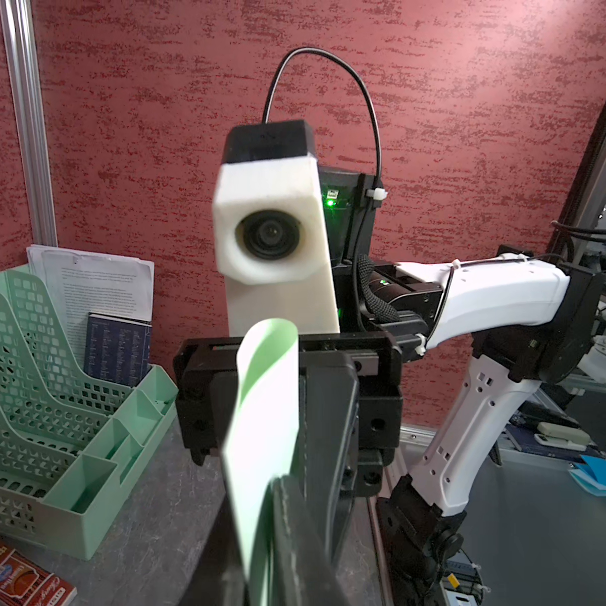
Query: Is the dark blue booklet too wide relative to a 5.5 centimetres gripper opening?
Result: yep
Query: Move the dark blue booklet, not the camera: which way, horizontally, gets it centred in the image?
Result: right
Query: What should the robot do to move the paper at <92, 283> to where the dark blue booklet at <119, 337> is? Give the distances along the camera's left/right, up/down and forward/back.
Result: 5.4 centimetres right, 10.4 centimetres down and 0.3 centimetres forward
